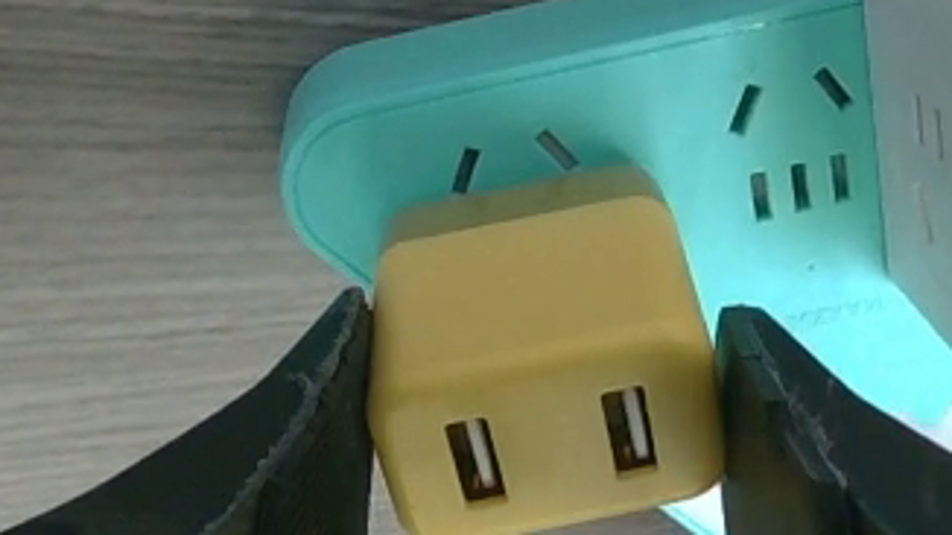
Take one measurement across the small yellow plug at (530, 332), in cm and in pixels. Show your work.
Actual size: about 4.6 cm
Edge pixels: (502, 191), (568, 524)
Size in the image = sqrt((568 - 502)^2 + (524 - 191)^2) = 339 px
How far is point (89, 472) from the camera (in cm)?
19.1
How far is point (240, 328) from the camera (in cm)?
19.7
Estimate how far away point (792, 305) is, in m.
0.178
